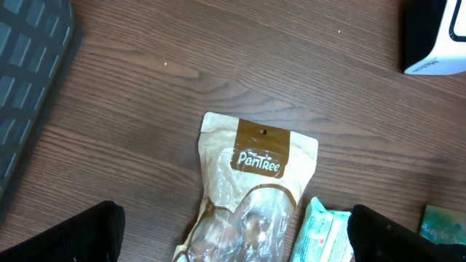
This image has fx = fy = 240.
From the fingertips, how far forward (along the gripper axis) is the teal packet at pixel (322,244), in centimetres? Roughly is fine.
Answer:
about 13 centimetres
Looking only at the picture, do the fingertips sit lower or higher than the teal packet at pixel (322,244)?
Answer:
higher
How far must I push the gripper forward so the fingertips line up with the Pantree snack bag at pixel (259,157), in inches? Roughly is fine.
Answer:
about 7 inches
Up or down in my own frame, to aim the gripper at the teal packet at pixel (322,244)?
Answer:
down
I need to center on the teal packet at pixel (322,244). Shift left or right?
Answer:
right
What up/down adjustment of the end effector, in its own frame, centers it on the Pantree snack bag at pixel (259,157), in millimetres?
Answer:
down by 80 millimetres
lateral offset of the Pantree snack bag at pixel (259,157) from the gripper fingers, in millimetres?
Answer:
right by 31 millimetres
